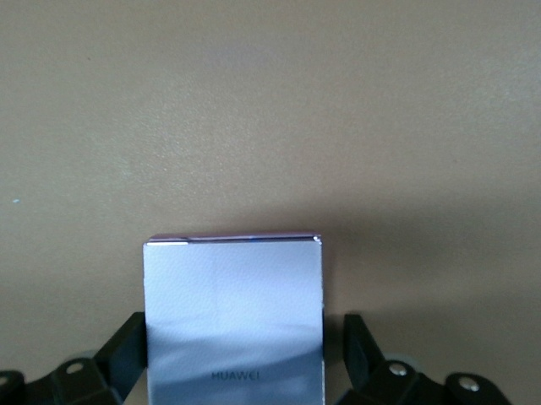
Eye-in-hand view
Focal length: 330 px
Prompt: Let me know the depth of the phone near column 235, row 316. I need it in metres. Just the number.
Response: 0.133

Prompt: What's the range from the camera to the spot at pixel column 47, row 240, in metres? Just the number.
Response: 0.158

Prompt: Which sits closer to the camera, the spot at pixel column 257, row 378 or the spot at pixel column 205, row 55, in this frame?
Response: spot at pixel column 257, row 378

